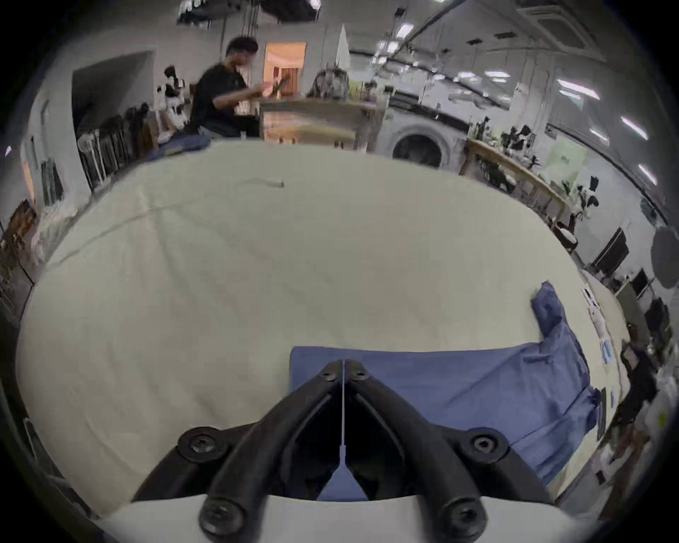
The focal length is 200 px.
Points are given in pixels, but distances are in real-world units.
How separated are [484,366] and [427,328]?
9.3cm

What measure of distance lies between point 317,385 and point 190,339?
189 mm

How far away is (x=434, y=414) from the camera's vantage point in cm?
13.4

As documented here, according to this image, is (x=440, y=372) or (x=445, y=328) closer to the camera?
(x=440, y=372)

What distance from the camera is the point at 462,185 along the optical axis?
2.218 feet

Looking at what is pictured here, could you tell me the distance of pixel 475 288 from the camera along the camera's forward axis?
305mm

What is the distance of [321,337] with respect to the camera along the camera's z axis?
215 millimetres

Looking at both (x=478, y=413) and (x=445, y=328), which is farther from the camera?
(x=445, y=328)

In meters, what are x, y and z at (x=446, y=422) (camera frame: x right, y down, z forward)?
(0.094, 0.133, 0.129)

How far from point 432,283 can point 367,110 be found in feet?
4.296

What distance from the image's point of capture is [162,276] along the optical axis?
8.48 inches

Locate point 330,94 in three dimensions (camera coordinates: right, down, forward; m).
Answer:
(-0.064, -1.209, 1.019)

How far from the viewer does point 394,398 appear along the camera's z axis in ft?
0.230

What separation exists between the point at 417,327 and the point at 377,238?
0.167m

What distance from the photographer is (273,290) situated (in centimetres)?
24.2

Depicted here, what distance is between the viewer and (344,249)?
0.311 metres

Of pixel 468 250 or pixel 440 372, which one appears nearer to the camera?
pixel 440 372

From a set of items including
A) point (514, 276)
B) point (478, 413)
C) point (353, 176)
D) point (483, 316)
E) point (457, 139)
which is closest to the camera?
point (478, 413)

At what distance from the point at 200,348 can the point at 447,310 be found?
32.5 cm

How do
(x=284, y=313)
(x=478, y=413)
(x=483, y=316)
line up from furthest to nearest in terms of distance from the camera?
(x=483, y=316) > (x=284, y=313) > (x=478, y=413)

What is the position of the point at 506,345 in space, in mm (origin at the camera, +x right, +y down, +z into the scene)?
(271, 119, 240)

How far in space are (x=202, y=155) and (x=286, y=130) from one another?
44.65 inches

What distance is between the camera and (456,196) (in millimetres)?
571
